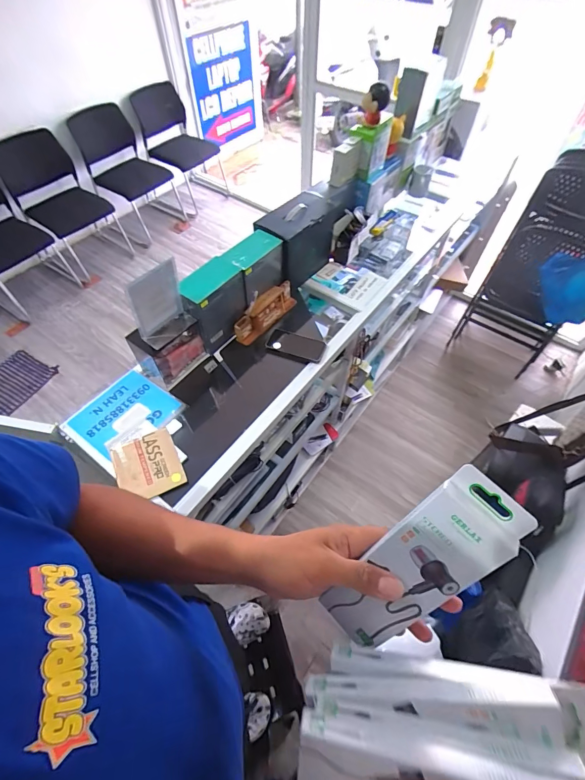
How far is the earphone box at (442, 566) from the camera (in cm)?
29.4
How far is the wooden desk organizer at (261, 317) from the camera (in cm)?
102.6
